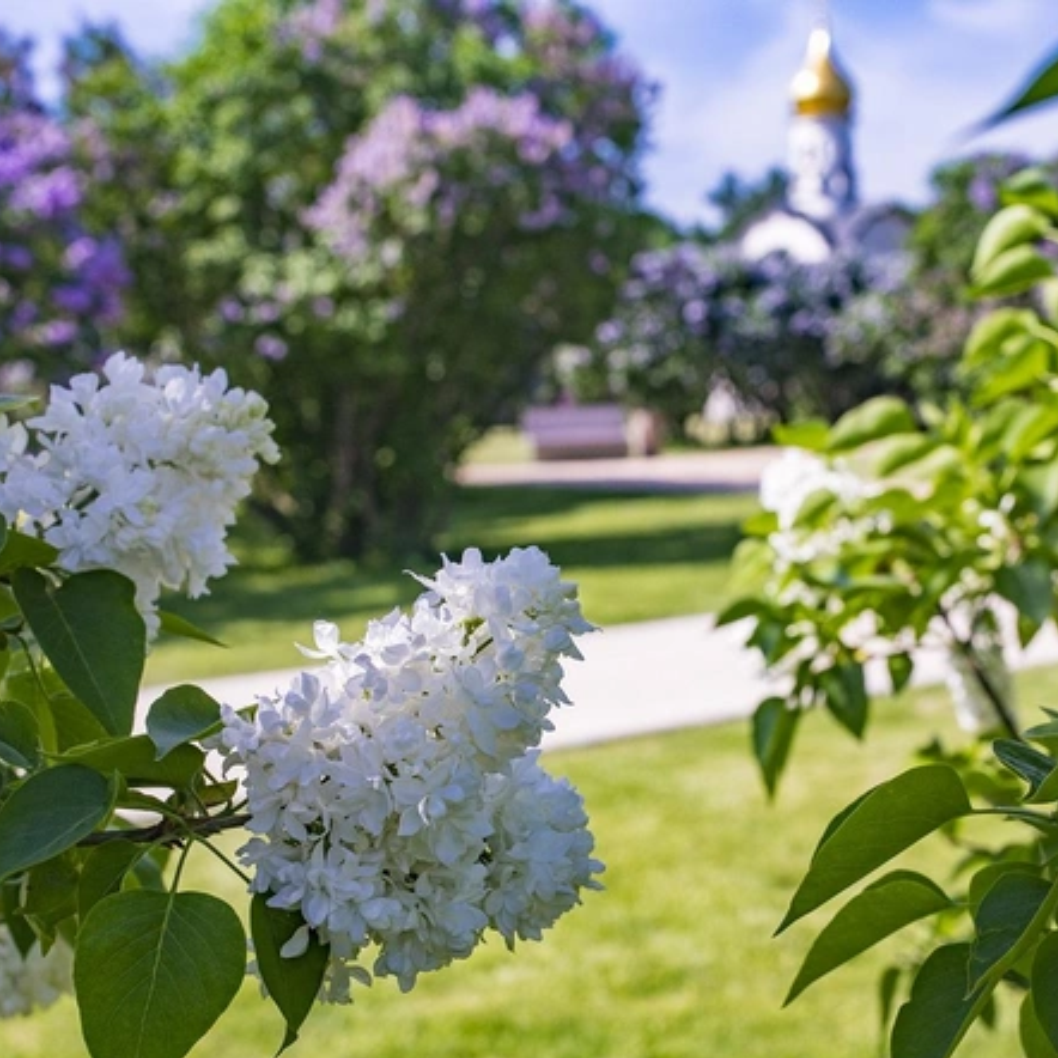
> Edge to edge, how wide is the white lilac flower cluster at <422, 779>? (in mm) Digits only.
140
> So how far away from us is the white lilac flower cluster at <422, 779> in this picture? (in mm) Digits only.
876
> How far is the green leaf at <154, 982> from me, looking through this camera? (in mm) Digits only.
874
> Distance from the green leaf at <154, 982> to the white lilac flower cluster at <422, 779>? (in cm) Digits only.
11.6
